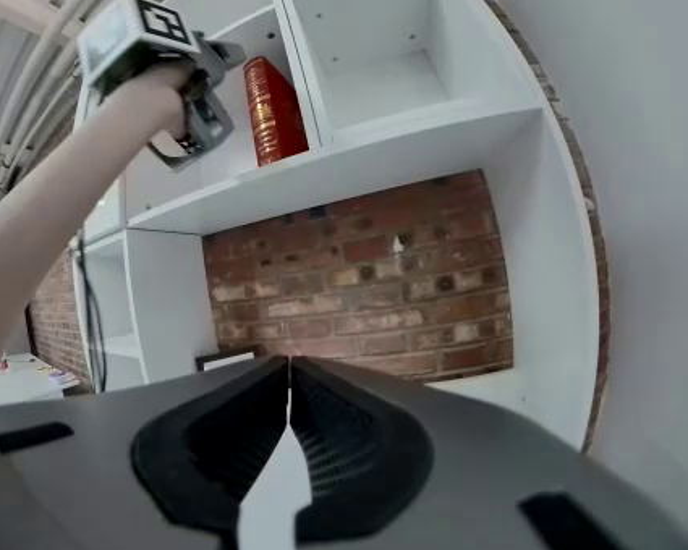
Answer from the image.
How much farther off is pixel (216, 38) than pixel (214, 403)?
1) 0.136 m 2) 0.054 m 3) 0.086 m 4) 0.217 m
4) 0.217 m
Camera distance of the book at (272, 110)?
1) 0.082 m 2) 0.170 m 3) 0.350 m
3) 0.350 m
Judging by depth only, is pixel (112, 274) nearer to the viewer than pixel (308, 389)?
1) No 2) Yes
1) No
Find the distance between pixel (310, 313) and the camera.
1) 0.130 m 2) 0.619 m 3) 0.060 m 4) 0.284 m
2) 0.619 m
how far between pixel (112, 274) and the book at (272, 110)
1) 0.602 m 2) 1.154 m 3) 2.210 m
1) 0.602 m
